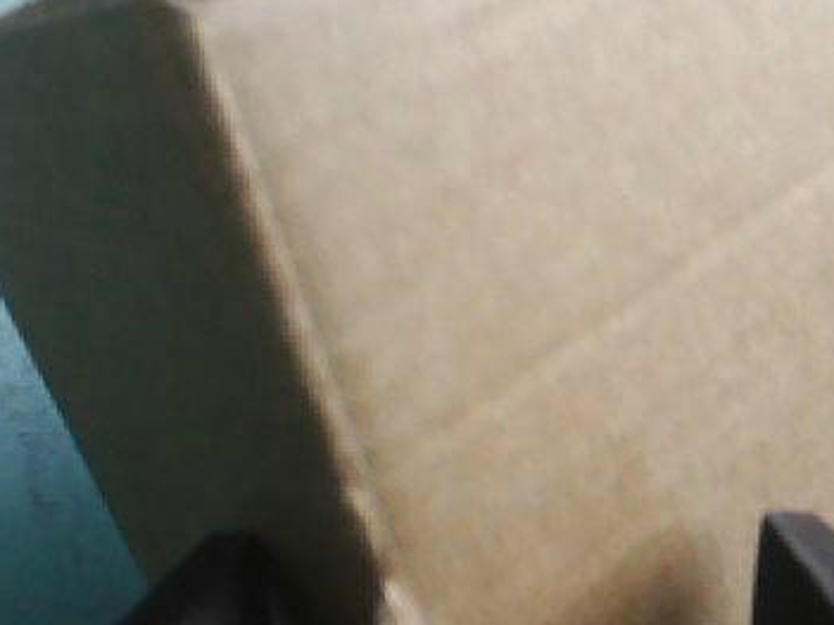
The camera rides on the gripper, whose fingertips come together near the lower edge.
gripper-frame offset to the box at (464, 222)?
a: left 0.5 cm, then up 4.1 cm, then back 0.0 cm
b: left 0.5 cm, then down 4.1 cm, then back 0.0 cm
a

